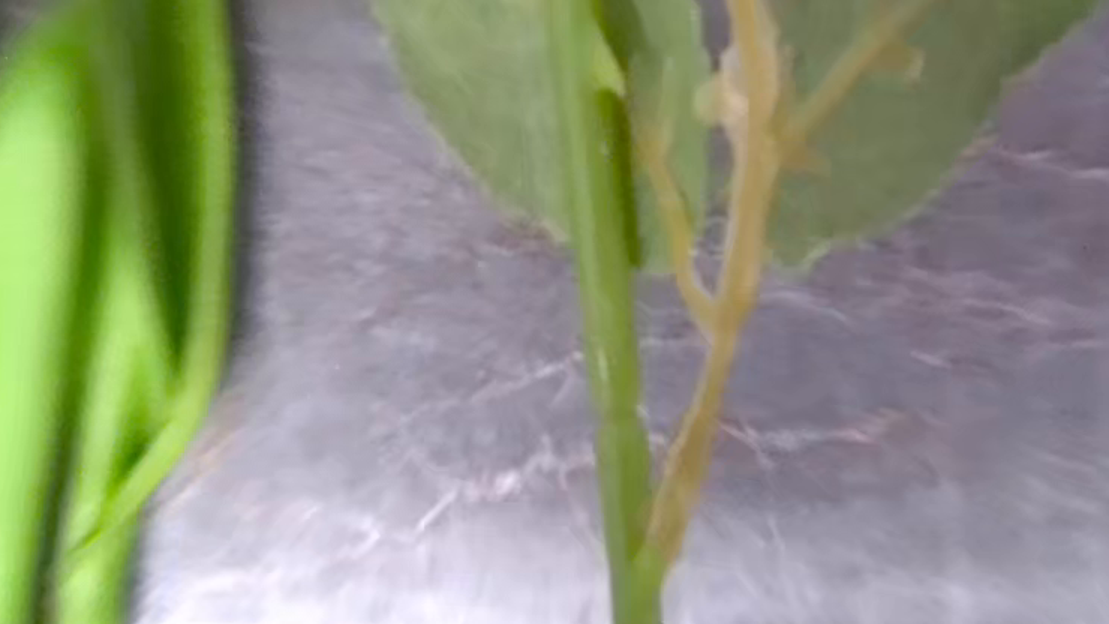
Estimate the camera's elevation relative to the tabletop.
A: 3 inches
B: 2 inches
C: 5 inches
C
